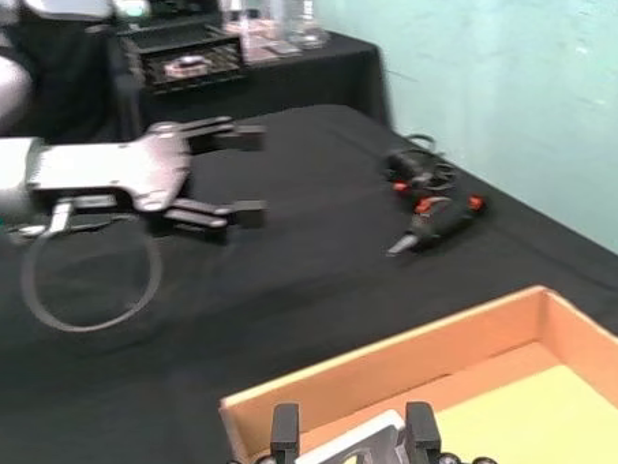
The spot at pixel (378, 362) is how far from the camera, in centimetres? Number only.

29.7

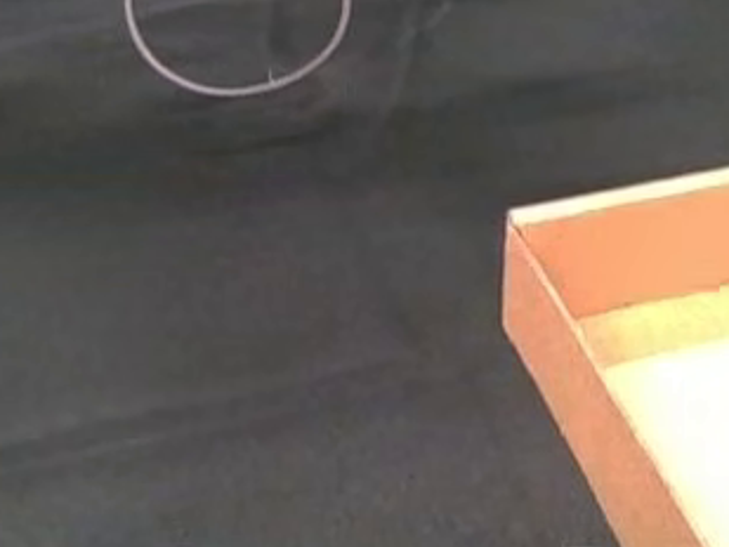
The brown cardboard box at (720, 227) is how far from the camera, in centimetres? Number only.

27.4

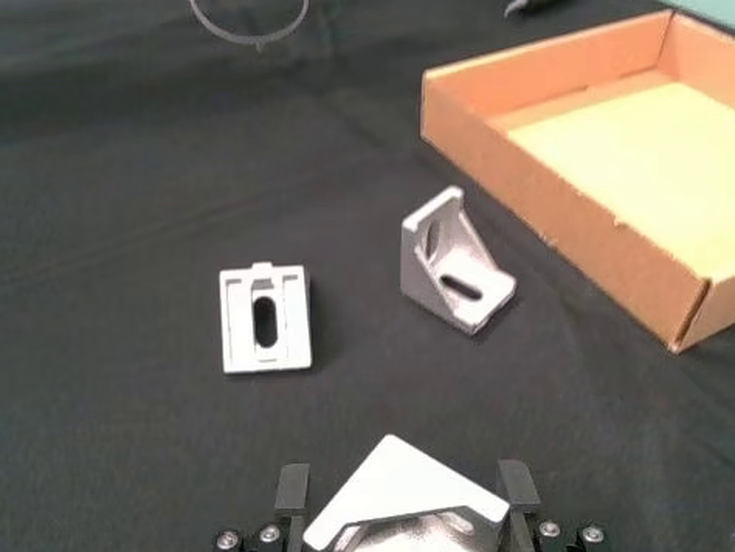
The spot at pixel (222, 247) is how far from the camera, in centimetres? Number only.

30.2

